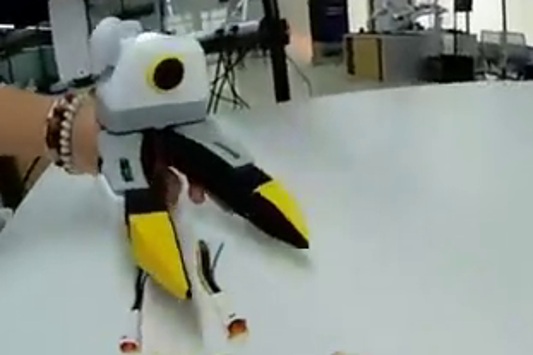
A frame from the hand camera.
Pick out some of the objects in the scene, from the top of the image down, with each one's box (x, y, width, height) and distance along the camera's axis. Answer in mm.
beaded bracelet: [45, 91, 46, 82]; 255 mm
black and yellow cable: [197, 238, 28, 57]; 238 mm
white cable connector: [197, 240, 52, 100]; 182 mm
white cable connector: [118, 271, 29, 82]; 171 mm

